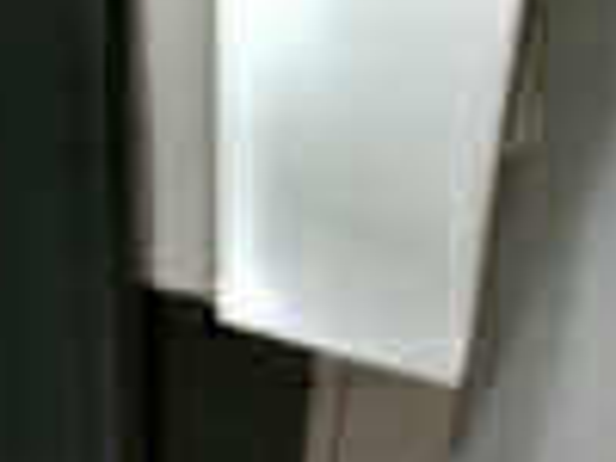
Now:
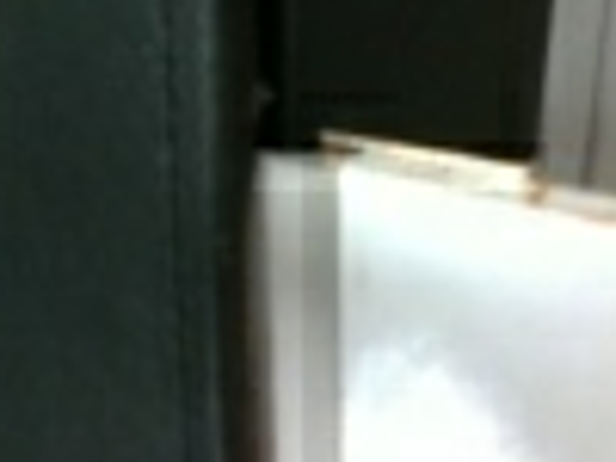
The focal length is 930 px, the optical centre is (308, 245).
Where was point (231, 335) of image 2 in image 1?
[116, 112]
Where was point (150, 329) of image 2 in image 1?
[39, 115]
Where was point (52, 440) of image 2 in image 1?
out of view
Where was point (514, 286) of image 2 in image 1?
[354, 37]
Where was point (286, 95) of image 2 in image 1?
out of view
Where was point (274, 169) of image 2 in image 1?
out of view
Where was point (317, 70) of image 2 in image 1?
out of view
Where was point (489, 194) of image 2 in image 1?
out of view
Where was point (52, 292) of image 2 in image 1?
out of view
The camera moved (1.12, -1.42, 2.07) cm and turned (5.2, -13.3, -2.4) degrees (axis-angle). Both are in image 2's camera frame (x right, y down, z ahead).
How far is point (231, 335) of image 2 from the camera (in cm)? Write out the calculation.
Match in image 1: (116, 112)
Lens distortion: small
Without the rotation = (116, 112) rotated by (-5.2, 13.3, 2.4) degrees = (339, 196)
Parallax in y = 196 - 335 = -139 px
Pixels from centre = 196 - 245 = -49 px
Depth = (focal length × move down - pixels from centre × move ahead) / parallax = (930 × (-1.42) - (-49) × 2.07) / (-139) = (-1320.6 - (-101.43)) / (-139) = -1219.17 / (-139) = 8.8 cm
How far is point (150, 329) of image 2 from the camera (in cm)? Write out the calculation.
Match in image 1: (39, 115)
Lens distortion: small
Without the rotation = (39, 115) rotated by (-5.2, 13.3, 2.4) degrees = (267, 198)
Parallax in y = 198 - 329 = -131 px
Pixels from centre = 198 - 245 = -47 px
Depth = (focal length × move down - pixels from centre × move ahead) / parallax = (930 × (-1.42) - (-47) × 2.07) / (-131) = (-1320.6 - (-97.29)) / (-131) = -1223.31 / (-131) = 9.3 cm
